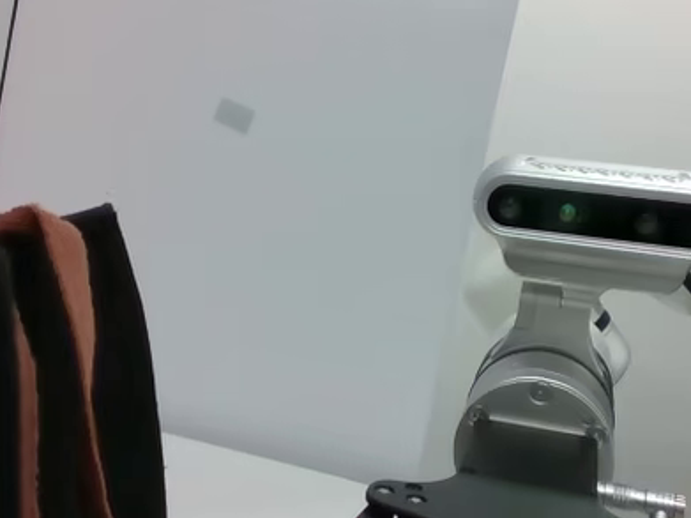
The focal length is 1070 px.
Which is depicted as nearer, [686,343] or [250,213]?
[250,213]

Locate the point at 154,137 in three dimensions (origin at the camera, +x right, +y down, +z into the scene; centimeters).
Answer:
(-15.2, -9.7, 85.6)

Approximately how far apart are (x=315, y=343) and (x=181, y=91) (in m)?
0.227

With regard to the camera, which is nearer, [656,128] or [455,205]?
[455,205]

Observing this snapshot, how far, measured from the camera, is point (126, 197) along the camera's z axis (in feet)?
2.823

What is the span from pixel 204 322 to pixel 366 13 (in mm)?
275

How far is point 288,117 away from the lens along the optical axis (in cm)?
84.8

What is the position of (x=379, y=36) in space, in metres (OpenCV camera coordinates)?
(0.026, -0.172, 0.839)

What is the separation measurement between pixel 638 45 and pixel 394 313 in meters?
0.940

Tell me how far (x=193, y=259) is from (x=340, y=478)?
20.9cm

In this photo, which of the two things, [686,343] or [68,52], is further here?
[686,343]

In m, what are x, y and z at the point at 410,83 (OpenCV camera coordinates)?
(0.050, -0.136, 0.840)

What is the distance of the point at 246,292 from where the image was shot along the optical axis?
33.78 inches

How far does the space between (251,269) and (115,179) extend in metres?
0.131

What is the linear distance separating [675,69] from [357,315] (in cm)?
96.3

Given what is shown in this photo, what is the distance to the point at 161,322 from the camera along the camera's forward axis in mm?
864

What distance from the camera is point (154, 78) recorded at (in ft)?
2.799

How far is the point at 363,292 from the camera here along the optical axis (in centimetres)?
85.1

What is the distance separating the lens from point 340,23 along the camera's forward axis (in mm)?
840

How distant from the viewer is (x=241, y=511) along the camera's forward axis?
2.318ft

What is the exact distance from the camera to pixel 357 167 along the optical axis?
0.846m
